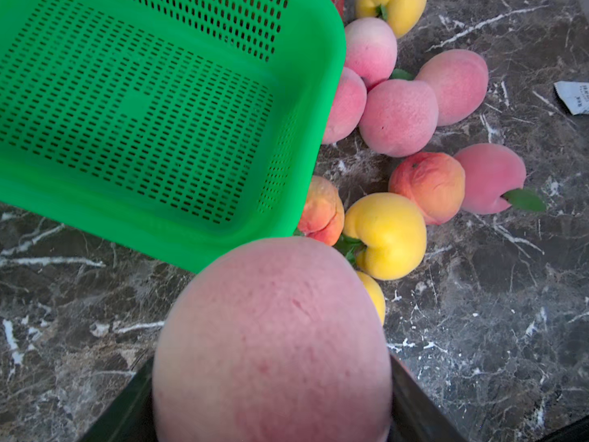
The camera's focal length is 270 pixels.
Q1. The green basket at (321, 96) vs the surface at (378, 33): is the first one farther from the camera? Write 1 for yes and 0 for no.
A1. 0

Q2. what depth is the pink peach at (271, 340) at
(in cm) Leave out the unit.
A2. 6.8

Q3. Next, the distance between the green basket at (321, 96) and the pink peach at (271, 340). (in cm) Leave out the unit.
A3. 21.3

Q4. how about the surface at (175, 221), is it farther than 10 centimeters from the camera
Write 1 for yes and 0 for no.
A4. 1

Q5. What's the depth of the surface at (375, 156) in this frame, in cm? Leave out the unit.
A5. 35.7

